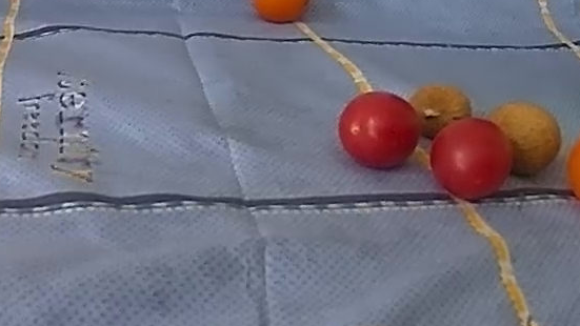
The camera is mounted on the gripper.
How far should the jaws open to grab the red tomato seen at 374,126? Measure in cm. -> 2.8 cm
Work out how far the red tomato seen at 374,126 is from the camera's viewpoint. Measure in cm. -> 26.9 cm
